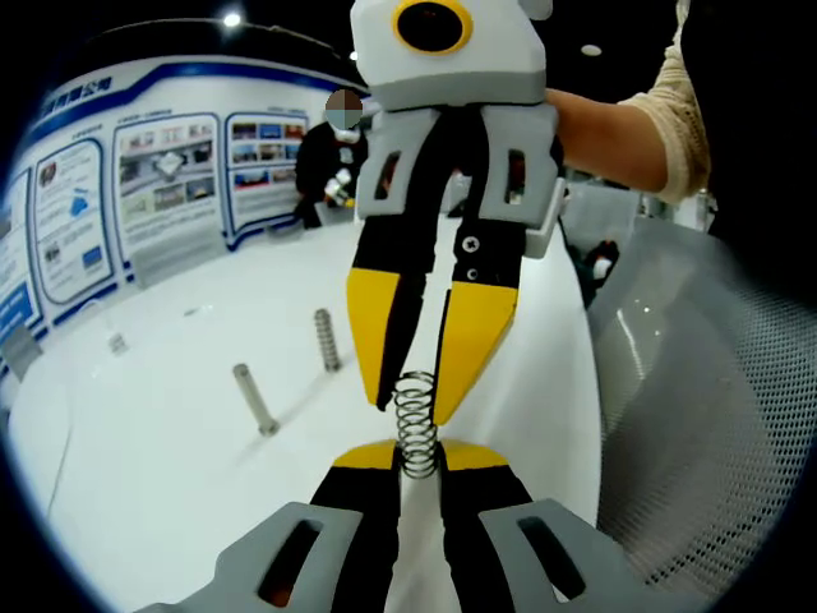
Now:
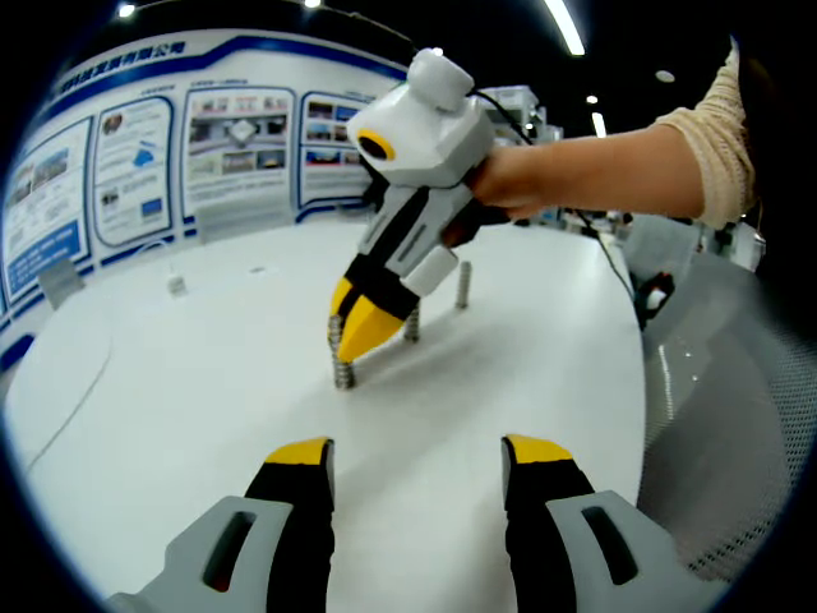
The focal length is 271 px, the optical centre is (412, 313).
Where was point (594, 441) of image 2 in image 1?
[545, 444]
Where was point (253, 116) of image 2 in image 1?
[179, 147]
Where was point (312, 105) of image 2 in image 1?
[235, 127]
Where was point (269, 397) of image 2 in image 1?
[211, 450]
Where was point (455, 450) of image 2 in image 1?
hidden
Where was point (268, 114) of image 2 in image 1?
[193, 142]
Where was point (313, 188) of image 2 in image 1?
[244, 212]
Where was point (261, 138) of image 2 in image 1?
[188, 168]
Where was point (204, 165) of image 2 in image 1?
[137, 204]
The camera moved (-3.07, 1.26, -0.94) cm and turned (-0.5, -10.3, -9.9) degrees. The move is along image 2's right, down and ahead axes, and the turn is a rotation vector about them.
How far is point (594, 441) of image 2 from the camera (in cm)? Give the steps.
Same point in image 1: (545, 444)
Lens distortion: too large to triangulate
Depth ≈ 14.6 cm
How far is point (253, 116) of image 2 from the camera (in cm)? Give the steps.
Same point in image 1: (179, 147)
Lens distortion: too large to triangulate
Depth ≈ 140.9 cm
